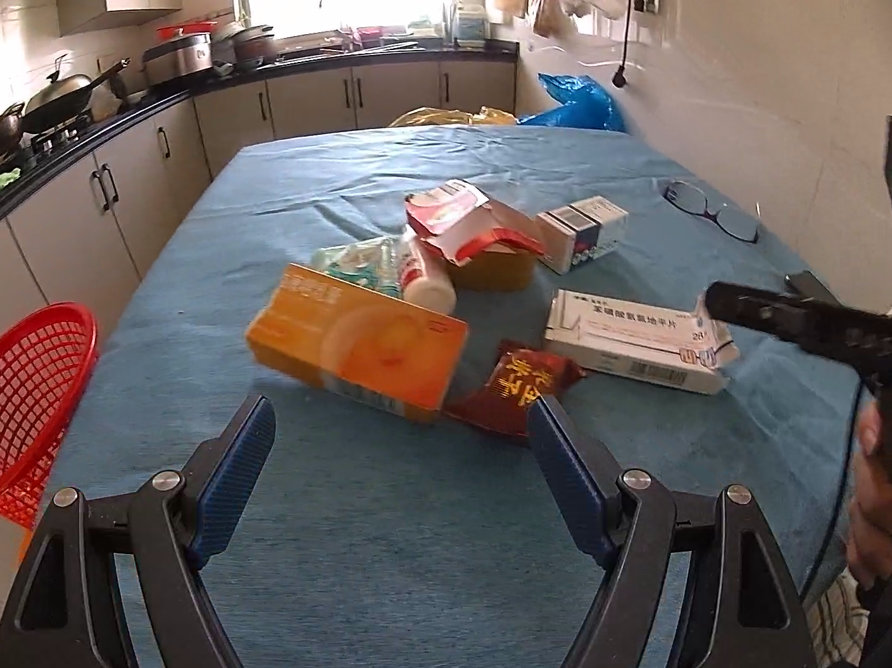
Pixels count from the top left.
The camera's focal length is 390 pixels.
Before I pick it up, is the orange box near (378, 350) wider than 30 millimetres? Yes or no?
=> Yes
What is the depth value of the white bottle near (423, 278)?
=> Roughly 21.6 centimetres
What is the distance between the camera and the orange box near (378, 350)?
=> Roughly 17.6 centimetres
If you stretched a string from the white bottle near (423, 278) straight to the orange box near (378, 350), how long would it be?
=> Roughly 5.7 centimetres
